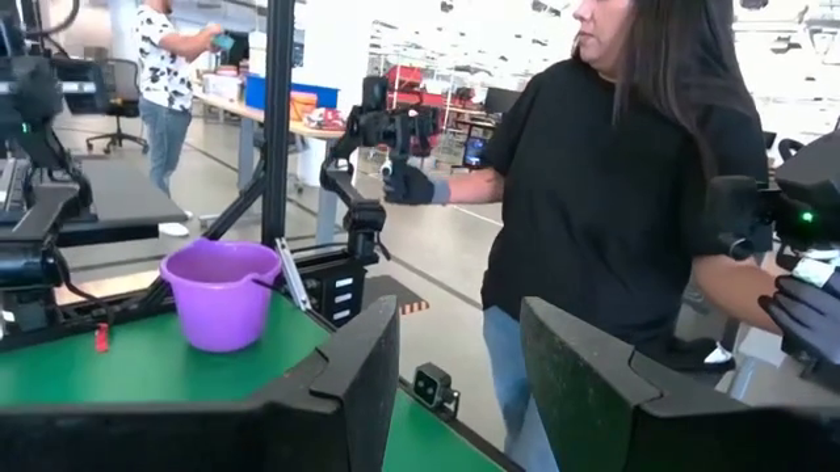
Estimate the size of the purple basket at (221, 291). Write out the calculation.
Actual size ≈ 17.6 cm
Edges: (213, 352), (223, 240)
Apparent size = sqrt((223 - 213)^2 + (352 - 240)^2) = 112 px
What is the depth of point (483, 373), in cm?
207.7
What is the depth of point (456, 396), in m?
0.586
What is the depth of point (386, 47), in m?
4.905
